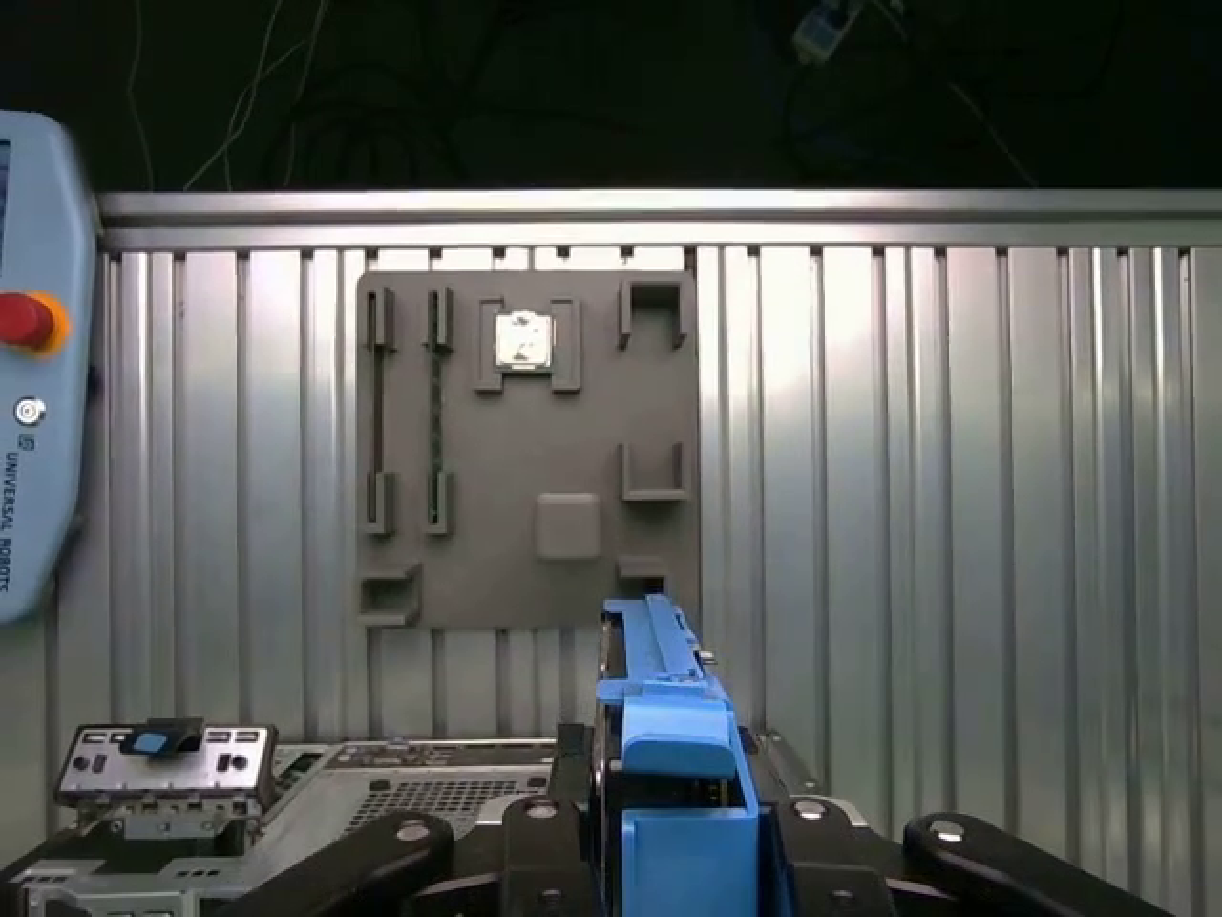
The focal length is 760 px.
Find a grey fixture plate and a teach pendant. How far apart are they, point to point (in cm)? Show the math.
Grey fixture plate: pixel (526, 447), depth ≈ 46.2 cm
Teach pendant: pixel (39, 342), depth ≈ 42.0 cm
Gap across the image ≈ 27.6 cm
Depth gap = 46.2 − 42.0 = 4.2 cm
Distance = √(gap across the image² + depth gap²) = √(27.6² + 4.2²) = 27.9 cm
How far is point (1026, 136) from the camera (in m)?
1.328
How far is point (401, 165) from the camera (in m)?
1.302
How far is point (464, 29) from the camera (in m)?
1.300
